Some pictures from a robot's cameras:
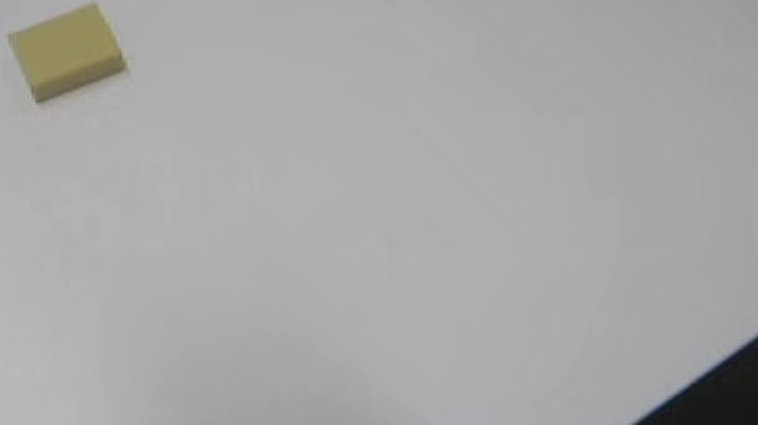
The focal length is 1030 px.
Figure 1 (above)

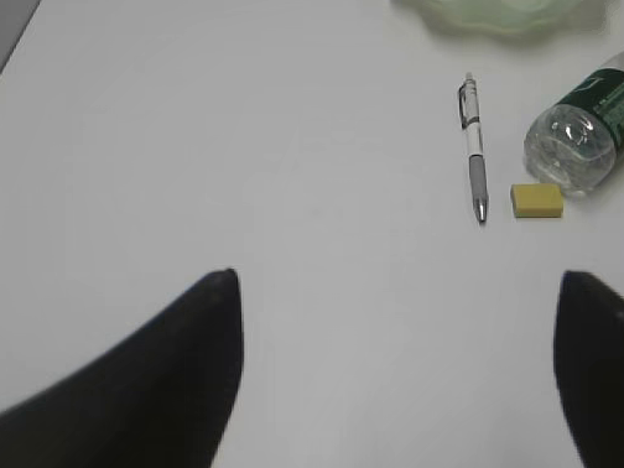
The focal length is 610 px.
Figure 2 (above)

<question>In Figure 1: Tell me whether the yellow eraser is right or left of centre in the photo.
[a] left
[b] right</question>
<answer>[a] left</answer>
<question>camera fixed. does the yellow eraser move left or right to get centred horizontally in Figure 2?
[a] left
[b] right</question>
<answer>[a] left</answer>
